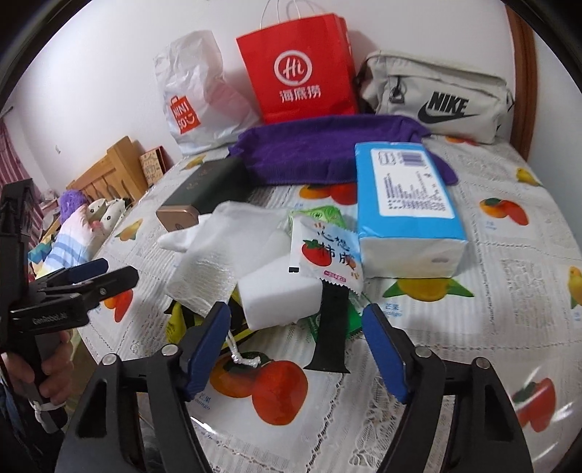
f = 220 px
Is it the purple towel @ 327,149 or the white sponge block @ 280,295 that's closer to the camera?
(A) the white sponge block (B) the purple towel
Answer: A
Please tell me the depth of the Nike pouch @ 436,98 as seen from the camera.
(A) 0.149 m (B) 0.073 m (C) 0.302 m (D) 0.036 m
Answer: C
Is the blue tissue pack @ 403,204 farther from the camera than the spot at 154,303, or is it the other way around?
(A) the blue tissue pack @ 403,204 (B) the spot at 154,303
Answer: B
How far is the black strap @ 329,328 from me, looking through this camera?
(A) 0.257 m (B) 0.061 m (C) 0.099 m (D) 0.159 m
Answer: D
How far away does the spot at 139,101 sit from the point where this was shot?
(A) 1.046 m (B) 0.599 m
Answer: B
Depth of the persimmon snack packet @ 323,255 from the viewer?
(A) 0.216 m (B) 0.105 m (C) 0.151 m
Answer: C
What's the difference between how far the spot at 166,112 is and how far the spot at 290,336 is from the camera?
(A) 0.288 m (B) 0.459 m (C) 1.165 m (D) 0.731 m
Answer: A
